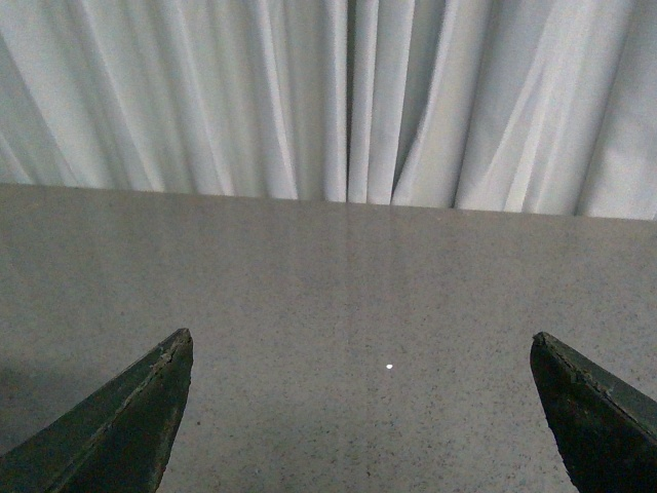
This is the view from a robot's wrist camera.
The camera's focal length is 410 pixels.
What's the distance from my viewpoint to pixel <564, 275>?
It's 49.9 cm away.
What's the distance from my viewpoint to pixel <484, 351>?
It's 39.7 cm away.
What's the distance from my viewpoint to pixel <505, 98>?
It's 52.9 cm away.
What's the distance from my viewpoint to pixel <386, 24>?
It's 51.2 cm away.
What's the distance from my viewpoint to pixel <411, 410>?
It's 34.3 cm away.
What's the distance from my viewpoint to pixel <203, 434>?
It's 32.8 cm away.
